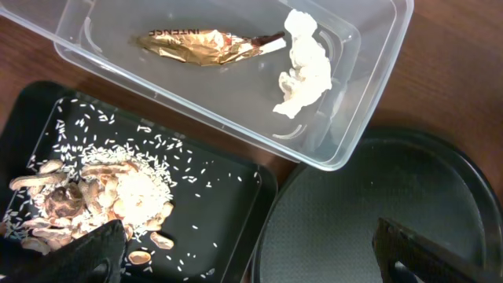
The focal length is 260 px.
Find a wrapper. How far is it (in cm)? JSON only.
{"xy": [203, 47], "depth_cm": 27.9}
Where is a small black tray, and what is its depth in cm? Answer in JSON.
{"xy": [228, 212], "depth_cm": 31.1}
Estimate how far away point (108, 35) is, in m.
0.29
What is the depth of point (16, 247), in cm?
27.3
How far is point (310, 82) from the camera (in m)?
0.28
